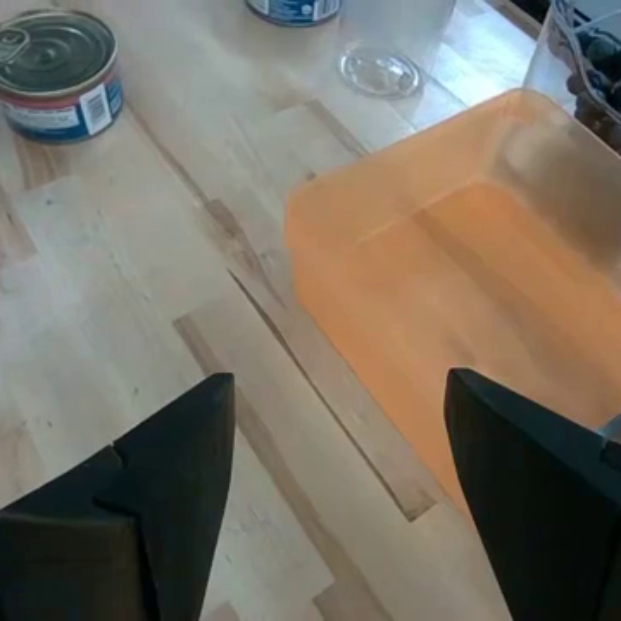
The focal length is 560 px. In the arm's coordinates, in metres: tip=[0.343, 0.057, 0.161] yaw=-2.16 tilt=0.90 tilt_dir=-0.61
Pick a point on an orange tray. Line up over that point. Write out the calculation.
Orange tray: pixel (442, 275)
Where the gripper would land: (315, 540)
Error right in the picture ≈ 0.080 m
Error up in the picture ≈ 0.151 m
Picture right, in the arm's axes = (cos(yaw), sin(yaw)) = (cos(-2.16), sin(-2.16)) = (-0.556, -0.831)
Picture up, in the arm's axes = (-sin(yaw), cos(yaw)) = (0.831, -0.556)
Move = error right × picture right + error up × picture up = 0.080 × (-0.556, -0.831) + 0.151 × (0.831, -0.556) = (0.081, -0.150) m
New position = tip + move = (0.343, 0.057) + (0.081, -0.150) = (0.424, -0.093) m
Distance to move = √(0.081² + (-0.150)²) = 0.170 m
Lined up before moving (within 0.02 m)? 0.170 ≥ 0.02, so no
